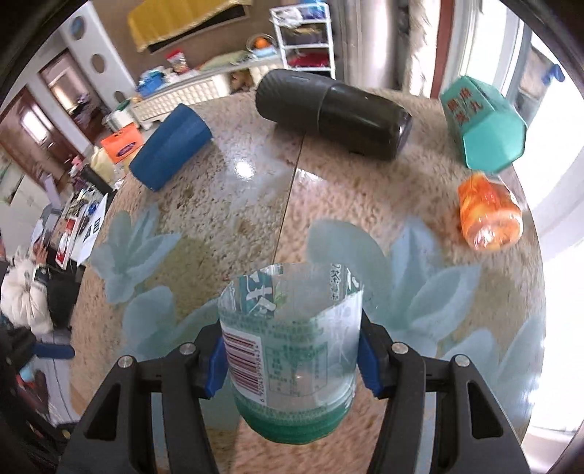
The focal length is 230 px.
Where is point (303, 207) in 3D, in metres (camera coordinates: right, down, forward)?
(0.010, -0.040, 0.221)

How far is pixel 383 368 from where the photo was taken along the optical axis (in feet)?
0.222

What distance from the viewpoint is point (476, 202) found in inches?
5.56

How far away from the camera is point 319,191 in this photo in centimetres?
22.5

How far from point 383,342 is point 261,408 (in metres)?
0.057

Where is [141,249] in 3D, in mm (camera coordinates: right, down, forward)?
(-195, 2, 239)

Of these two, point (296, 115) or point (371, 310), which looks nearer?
point (371, 310)

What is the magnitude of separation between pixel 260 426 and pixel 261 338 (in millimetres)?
51

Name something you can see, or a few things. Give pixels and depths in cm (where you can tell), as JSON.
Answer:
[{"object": "fat black flask", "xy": [334, 112], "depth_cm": 19.3}, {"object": "teal six-sided box", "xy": [485, 121]}, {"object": "small orange bottle", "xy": [489, 213]}, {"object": "dark blue ribbed cup", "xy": [171, 147], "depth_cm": 24.1}]

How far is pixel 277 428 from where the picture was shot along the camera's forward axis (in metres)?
0.073

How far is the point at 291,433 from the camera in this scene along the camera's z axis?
0.237ft

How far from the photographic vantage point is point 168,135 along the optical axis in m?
0.234

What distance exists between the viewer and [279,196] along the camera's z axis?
231 mm

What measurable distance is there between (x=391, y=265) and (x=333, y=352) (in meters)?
0.134

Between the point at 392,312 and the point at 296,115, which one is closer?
the point at 392,312

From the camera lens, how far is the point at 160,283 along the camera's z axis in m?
0.214

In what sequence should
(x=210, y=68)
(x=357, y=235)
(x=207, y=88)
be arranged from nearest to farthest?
1. (x=357, y=235)
2. (x=210, y=68)
3. (x=207, y=88)

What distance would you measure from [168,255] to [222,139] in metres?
0.186
